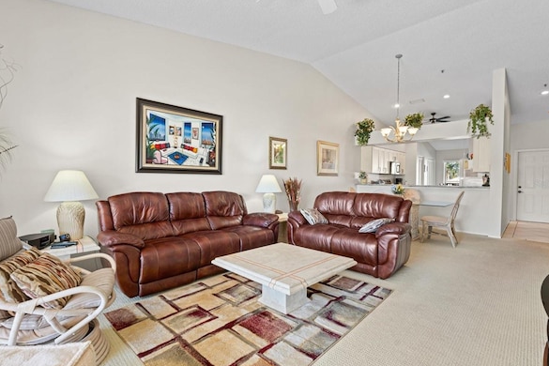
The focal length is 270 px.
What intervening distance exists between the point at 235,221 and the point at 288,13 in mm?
2949

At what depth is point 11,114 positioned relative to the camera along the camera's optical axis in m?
2.69

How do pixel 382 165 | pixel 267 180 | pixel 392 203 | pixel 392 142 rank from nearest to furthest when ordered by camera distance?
1. pixel 392 203
2. pixel 267 180
3. pixel 392 142
4. pixel 382 165

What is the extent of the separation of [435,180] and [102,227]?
10.1 metres

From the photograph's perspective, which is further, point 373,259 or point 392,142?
point 392,142

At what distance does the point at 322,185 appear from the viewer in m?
6.34

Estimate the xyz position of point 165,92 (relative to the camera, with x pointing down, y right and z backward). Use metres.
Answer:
(-1.27, -1.52, -3.77)

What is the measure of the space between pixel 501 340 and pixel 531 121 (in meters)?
8.00

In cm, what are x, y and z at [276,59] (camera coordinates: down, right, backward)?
(-235, 3, -518)

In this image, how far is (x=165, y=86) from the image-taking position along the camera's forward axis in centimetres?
377

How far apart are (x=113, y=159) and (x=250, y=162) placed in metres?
2.17

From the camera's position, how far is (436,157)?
981cm

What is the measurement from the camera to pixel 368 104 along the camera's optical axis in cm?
735

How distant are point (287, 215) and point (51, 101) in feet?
11.0

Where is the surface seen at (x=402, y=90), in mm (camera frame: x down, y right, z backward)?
(-2135, 2945, -6320)

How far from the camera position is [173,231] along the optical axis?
3.30m

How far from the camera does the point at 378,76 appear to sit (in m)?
5.91

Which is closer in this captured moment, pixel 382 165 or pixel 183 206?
pixel 183 206

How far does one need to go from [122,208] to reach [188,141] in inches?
55.3

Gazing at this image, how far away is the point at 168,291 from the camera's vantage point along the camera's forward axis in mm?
2714

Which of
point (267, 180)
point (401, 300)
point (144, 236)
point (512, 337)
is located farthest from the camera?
point (267, 180)

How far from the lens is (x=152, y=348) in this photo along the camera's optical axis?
1814mm

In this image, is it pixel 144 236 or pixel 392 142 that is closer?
pixel 144 236
